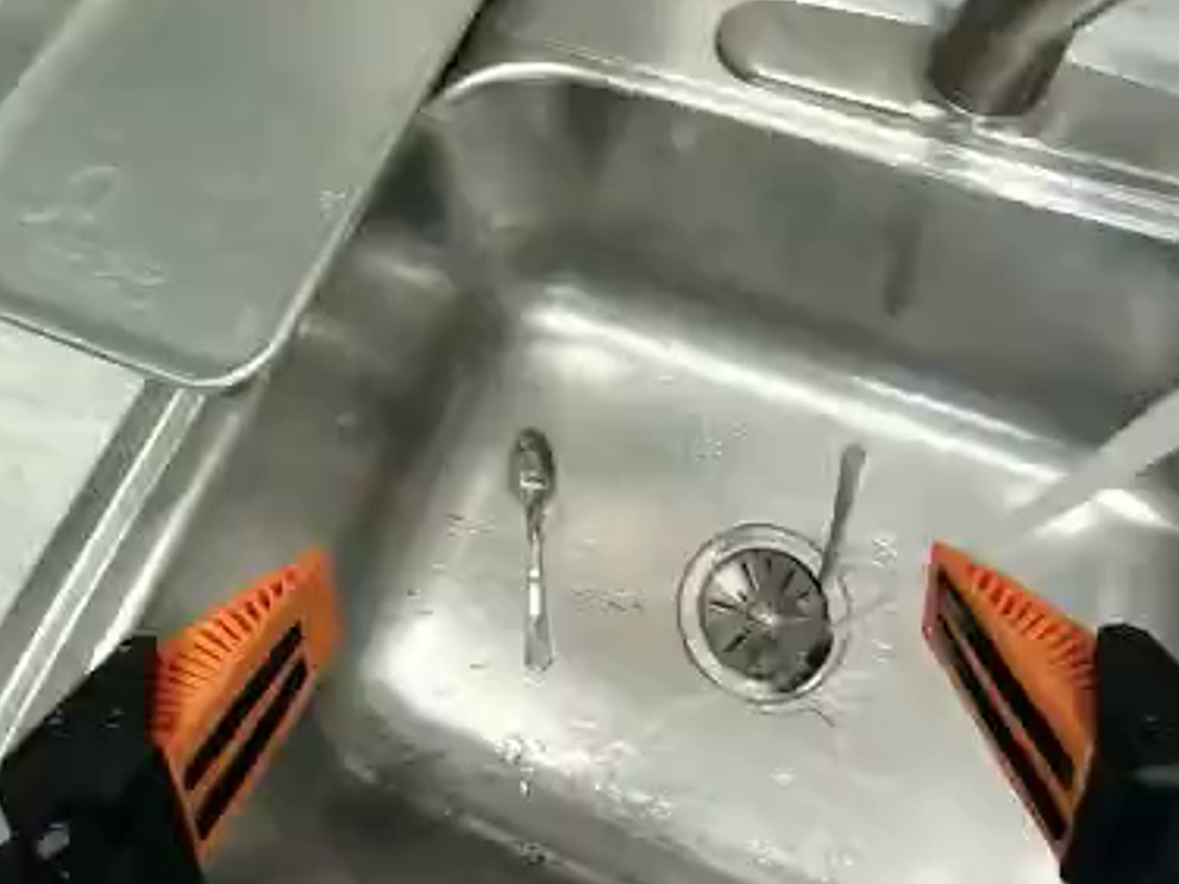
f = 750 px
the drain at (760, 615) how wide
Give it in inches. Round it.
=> 4 in.
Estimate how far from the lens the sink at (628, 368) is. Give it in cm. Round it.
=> 54 cm.
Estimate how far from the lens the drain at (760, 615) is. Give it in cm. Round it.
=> 51 cm.
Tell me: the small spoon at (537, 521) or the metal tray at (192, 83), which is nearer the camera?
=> The metal tray.
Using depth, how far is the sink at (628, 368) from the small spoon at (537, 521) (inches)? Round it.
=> 5 in.
